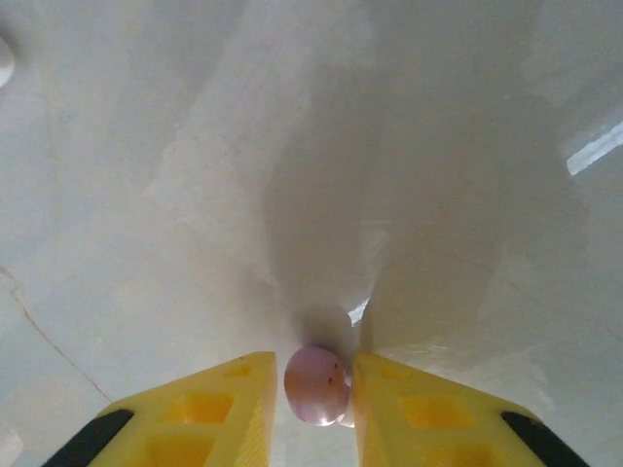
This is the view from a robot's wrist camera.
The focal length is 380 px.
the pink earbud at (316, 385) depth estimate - 9.0 cm
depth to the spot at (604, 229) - 6.4 cm
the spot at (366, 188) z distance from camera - 7.1 cm
